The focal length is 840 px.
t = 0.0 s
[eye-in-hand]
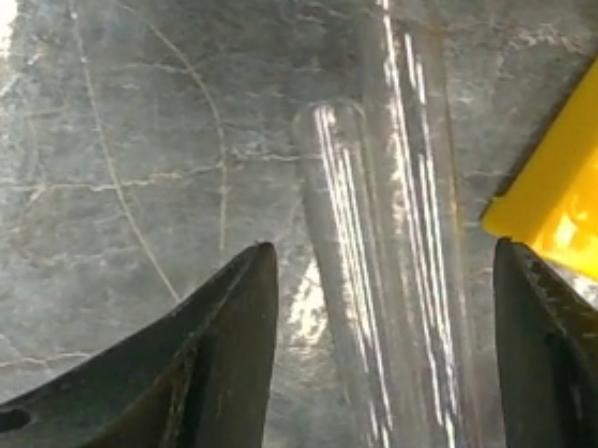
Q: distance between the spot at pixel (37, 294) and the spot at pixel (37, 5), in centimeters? 6.5 centimeters.
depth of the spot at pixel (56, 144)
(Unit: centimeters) 17.6 centimeters.
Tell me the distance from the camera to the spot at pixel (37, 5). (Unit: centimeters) 16.2 centimeters.
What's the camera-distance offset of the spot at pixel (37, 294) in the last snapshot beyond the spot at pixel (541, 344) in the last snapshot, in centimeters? 9.3 centimeters.
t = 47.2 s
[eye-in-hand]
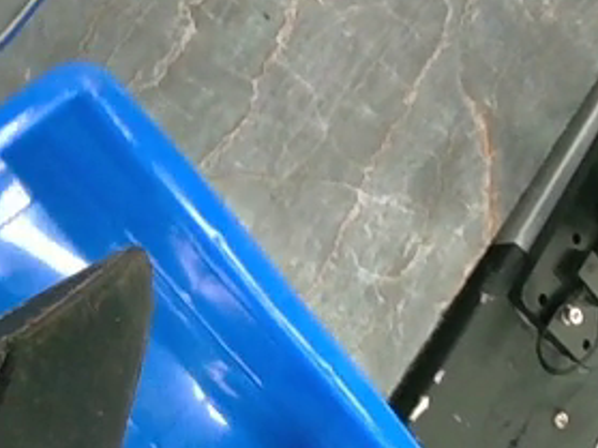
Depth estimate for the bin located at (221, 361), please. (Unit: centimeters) 34.7 centimeters.
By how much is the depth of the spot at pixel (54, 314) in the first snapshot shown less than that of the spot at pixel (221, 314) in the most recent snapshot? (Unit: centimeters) 12.0 centimeters.
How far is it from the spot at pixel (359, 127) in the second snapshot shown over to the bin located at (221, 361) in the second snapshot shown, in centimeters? 12.3 centimeters.
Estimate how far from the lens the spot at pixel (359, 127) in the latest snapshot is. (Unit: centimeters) 39.0 centimeters.
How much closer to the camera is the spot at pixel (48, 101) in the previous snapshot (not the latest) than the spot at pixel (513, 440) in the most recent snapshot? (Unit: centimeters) 25.2 centimeters.
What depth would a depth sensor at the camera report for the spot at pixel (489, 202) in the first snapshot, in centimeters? 19.8 centimeters.
